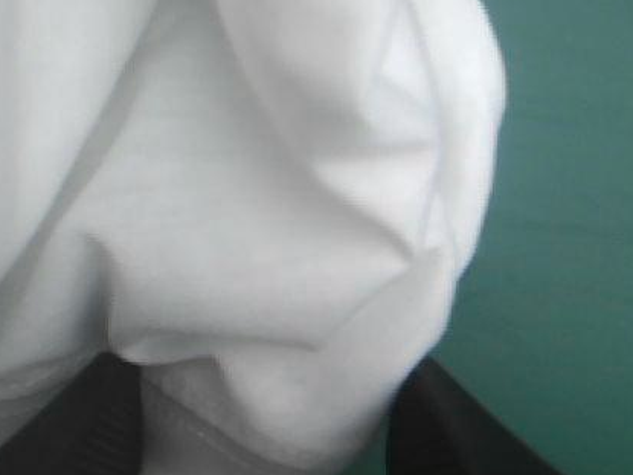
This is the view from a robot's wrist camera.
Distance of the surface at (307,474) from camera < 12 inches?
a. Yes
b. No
a. Yes
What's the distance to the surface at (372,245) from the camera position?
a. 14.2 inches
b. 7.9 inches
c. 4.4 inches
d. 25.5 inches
c. 4.4 inches
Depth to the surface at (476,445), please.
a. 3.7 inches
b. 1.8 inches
a. 3.7 inches
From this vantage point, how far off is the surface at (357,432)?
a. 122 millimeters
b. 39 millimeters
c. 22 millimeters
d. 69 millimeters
a. 122 millimeters
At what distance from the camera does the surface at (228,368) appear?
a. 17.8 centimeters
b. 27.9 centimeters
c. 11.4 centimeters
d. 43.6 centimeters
c. 11.4 centimeters
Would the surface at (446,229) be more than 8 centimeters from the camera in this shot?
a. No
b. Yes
b. Yes
